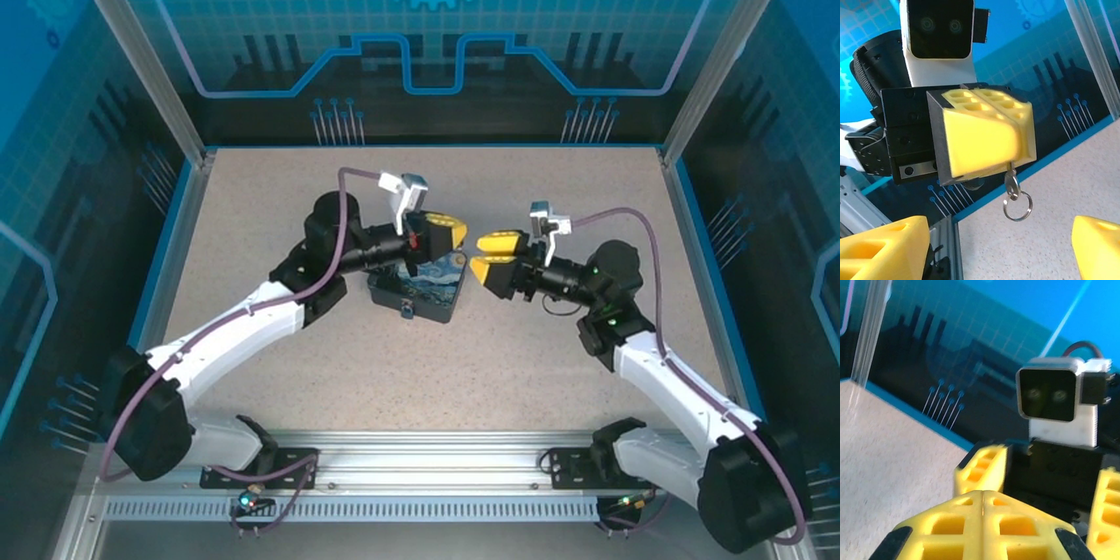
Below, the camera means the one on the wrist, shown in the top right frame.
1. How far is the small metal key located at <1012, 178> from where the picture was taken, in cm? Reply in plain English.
The camera depth at the small metal key located at <1012, 178> is 11.0 cm.
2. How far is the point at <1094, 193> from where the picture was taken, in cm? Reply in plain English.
The camera depth at the point at <1094, 193> is 52.1 cm.
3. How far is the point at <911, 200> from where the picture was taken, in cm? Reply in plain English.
The camera depth at the point at <911, 200> is 80.1 cm.
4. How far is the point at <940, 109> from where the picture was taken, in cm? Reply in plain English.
The camera depth at the point at <940, 109> is 11.3 cm.
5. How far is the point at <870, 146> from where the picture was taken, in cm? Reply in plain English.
The camera depth at the point at <870, 146> is 26.5 cm.
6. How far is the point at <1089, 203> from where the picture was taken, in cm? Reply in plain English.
The camera depth at the point at <1089, 203> is 50.1 cm.
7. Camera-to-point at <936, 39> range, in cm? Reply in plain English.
The distance from the camera to the point at <936, 39> is 14.9 cm.
